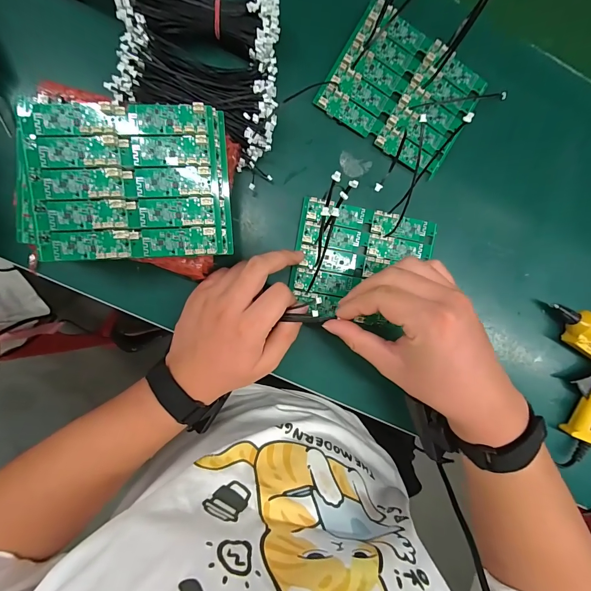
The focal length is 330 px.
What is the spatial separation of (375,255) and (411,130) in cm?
13.4

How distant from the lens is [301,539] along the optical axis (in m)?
0.273

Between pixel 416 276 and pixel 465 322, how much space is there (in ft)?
0.164

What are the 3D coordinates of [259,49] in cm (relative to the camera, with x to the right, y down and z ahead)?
(-3.3, -22.6, 30.1)

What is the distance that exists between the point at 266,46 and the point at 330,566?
440mm

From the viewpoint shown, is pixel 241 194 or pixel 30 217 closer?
pixel 30 217

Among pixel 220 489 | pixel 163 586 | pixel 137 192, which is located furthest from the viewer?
pixel 220 489

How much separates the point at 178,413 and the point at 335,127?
321 millimetres

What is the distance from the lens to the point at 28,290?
0.481 m

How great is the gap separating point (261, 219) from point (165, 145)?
0.376 ft

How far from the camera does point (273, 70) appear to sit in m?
0.313

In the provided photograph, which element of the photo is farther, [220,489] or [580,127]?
[580,127]

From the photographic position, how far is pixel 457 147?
0.346 m

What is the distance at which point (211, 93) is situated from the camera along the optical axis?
0.303 m

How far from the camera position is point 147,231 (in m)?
0.273

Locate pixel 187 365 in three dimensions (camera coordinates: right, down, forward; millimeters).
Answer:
(-101, 66, 307)

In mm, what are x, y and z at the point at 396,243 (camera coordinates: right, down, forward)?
(108, -56, 348)

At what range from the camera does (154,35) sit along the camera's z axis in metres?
0.303

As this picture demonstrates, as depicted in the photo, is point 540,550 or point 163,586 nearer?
point 163,586

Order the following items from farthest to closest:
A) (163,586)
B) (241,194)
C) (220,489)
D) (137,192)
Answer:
(241,194), (220,489), (137,192), (163,586)

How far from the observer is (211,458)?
319 millimetres

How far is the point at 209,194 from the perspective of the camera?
0.892 feet

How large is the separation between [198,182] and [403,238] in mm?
213
